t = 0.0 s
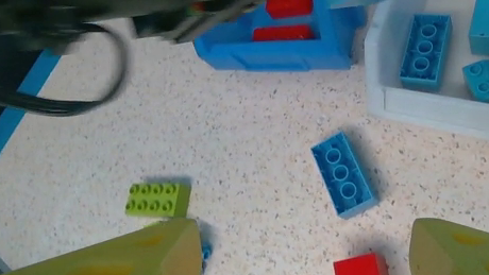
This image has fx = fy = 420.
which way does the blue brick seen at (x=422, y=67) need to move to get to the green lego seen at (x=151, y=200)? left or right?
left
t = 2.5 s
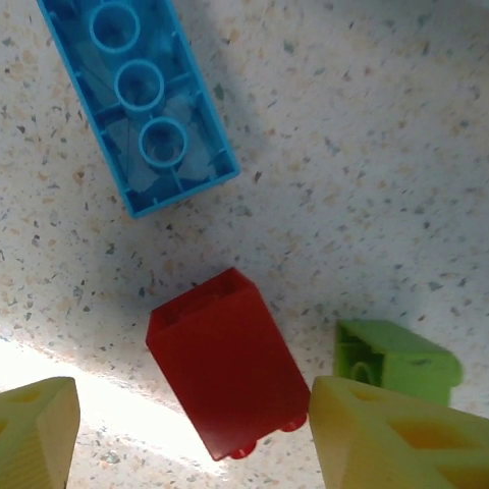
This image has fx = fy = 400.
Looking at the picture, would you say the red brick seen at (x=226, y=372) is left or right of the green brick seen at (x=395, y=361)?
left
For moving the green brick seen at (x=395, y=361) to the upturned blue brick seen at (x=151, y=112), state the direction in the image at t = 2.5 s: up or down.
up
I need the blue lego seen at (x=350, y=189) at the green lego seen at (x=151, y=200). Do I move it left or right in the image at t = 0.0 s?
left
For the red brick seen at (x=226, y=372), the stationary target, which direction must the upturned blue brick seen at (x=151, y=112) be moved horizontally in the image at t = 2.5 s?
right
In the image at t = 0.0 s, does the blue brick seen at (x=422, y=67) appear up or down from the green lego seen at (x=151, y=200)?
up
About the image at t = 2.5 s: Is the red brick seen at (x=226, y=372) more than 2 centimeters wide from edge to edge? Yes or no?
yes
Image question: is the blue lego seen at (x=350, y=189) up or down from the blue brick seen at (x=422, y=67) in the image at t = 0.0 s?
down
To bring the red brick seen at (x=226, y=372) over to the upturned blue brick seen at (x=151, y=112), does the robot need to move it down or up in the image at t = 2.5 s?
up
